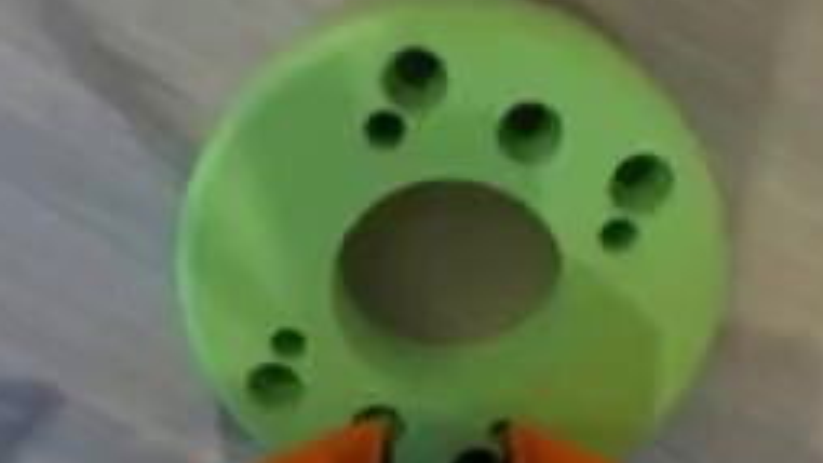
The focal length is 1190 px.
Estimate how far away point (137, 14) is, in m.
0.19
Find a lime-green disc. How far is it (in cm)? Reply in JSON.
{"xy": [455, 89], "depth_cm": 17.5}
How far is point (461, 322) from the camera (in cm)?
20.9
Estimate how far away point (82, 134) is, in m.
0.20
